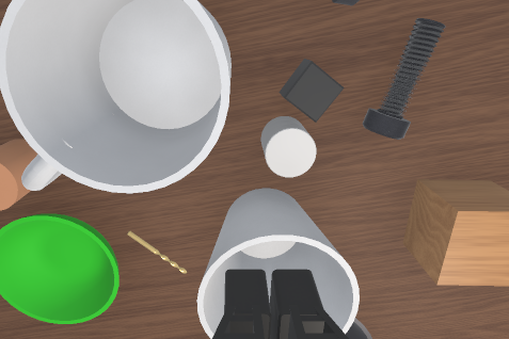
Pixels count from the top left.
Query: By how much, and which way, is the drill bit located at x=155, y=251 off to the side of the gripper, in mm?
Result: It comes to 64mm left.
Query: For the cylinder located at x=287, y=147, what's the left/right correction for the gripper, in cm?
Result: About 2.1cm right.
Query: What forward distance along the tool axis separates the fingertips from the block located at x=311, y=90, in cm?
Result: 12.9cm more.
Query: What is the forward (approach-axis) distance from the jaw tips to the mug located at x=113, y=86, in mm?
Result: Around 149mm to go.
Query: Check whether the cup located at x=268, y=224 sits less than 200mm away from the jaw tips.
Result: yes
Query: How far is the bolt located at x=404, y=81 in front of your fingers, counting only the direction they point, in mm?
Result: Around 132mm forward.
